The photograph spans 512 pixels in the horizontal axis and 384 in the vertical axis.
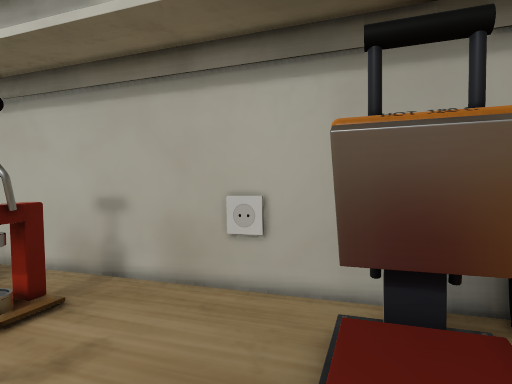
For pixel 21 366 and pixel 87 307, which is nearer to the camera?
pixel 21 366

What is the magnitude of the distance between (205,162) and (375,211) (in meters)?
0.475

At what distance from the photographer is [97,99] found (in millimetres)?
842

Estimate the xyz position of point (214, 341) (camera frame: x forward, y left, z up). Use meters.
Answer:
(0.488, 0.061, -0.220)

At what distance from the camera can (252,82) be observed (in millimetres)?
698

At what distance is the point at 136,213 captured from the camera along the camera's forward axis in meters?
0.816

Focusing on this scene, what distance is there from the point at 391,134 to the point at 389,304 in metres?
0.232

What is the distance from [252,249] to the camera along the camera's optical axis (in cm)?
71.4

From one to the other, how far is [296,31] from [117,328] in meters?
0.629

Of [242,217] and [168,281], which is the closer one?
[242,217]

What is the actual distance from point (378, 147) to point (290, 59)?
1.408 ft

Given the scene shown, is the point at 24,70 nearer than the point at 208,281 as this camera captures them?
No

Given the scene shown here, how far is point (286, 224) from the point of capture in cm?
68.6

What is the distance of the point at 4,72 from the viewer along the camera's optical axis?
2.973ft

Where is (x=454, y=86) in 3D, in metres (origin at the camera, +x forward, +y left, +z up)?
(0.572, -0.343, 0.182)

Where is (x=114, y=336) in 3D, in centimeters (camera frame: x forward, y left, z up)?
(50.8, 21.7, -22.2)

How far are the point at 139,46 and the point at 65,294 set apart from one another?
564 millimetres

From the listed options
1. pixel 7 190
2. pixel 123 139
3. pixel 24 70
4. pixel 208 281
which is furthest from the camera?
pixel 24 70

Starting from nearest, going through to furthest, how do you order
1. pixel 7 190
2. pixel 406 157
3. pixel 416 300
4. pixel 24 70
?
pixel 406 157
pixel 416 300
pixel 7 190
pixel 24 70

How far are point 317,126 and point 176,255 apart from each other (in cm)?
43.5

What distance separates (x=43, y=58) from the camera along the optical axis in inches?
31.81

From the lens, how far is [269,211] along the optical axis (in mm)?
697

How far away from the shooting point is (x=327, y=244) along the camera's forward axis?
659mm
